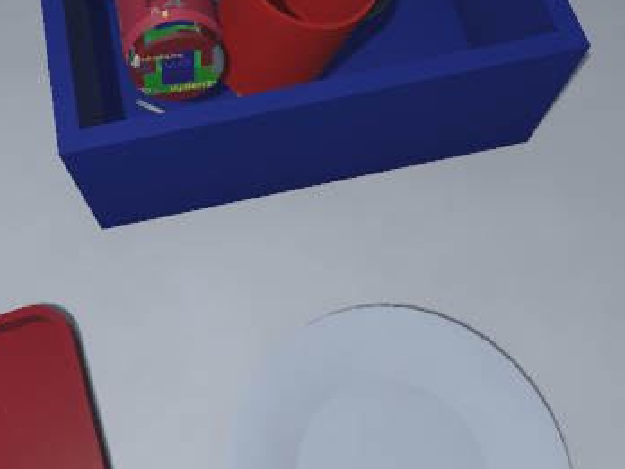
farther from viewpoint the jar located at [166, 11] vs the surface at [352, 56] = The surface at [352, 56]
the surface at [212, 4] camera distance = 48 centimetres
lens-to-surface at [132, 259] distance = 51 centimetres
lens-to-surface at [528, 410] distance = 48 centimetres
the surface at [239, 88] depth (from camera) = 51 centimetres
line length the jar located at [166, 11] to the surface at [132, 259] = 17 centimetres
